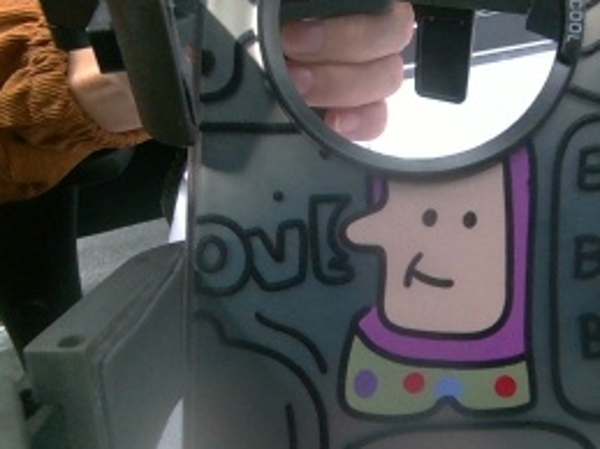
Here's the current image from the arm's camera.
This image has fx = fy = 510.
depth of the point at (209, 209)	0.08 m
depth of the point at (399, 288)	0.07 m
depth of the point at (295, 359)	0.08 m
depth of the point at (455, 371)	0.07 m
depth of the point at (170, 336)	0.08 m
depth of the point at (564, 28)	0.07 m
